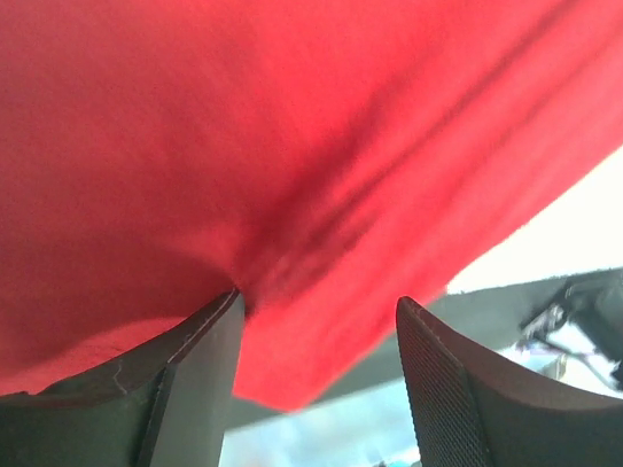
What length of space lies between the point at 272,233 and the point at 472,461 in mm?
93

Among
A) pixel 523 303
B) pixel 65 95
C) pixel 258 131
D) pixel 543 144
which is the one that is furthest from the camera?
pixel 523 303

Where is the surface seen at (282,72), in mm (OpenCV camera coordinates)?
(-7, -38, 107)

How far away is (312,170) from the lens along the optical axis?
13.5 cm

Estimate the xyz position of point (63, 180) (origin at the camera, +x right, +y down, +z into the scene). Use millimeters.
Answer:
(-56, -12, 102)

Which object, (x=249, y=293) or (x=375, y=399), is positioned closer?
(x=249, y=293)

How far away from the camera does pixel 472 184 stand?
17.9 cm

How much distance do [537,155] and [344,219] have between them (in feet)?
0.30

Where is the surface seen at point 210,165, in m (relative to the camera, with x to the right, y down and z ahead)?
(-0.026, -0.017, 0.117)

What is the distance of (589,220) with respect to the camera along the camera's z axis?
11.15 inches

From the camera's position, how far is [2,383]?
0.14 meters

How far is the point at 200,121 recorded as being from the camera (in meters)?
0.11

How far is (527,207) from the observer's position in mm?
217

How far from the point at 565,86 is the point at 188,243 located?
0.14 metres

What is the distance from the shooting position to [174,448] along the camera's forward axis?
0.08 metres

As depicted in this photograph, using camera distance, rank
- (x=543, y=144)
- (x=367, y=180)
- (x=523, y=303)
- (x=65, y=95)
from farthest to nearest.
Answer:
(x=523, y=303) > (x=543, y=144) > (x=367, y=180) > (x=65, y=95)

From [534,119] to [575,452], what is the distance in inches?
5.87

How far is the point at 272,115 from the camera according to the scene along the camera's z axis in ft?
0.37

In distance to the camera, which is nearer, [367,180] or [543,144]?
[367,180]

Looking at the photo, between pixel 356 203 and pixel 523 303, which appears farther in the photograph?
pixel 523 303

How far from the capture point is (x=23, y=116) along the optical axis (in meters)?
0.09

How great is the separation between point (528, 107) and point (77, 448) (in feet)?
0.55
